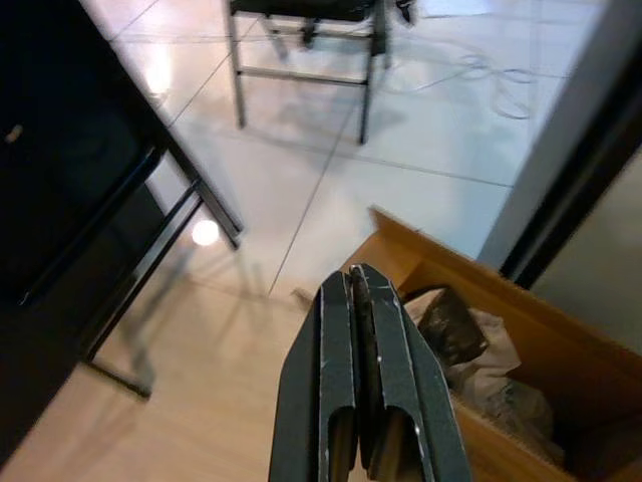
Pixel x=305, y=18 is how far from the camera, in cm? 93.8
What distance separates pixel x=197, y=251 from the camera, in cm? 98.7
In this photo, does pixel x=171, y=419 lie less than 40 cm from the point the shot was taken from? True or false? False
Give an estimate of the distance between pixel x=367, y=332 and pixel x=305, y=18. (Unit: cm) 101.0
So is pixel x=367, y=332 further from the camera than 16 cm, would you say? True or false? False
